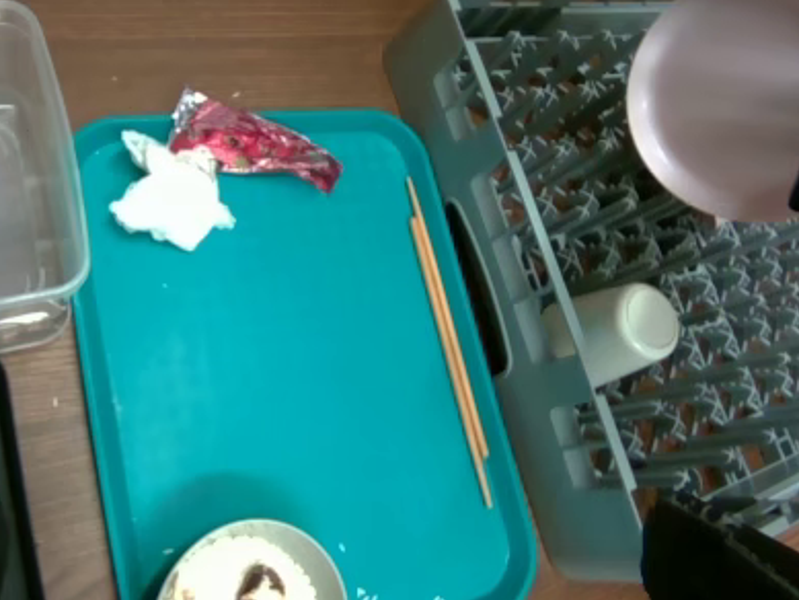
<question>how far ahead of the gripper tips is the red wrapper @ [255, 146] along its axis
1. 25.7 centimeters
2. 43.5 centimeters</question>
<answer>2</answer>
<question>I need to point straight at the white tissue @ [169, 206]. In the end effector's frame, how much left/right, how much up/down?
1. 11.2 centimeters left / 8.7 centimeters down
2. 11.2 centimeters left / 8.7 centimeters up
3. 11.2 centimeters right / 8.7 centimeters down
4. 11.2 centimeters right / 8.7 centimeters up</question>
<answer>1</answer>
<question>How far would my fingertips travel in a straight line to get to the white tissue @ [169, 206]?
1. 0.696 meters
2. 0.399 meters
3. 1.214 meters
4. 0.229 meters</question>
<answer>2</answer>
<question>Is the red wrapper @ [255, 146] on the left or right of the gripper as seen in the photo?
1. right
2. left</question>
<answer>2</answer>
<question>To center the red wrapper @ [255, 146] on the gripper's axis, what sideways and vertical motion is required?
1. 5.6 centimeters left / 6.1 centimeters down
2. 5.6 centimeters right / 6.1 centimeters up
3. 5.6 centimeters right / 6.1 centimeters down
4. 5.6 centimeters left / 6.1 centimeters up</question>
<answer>1</answer>
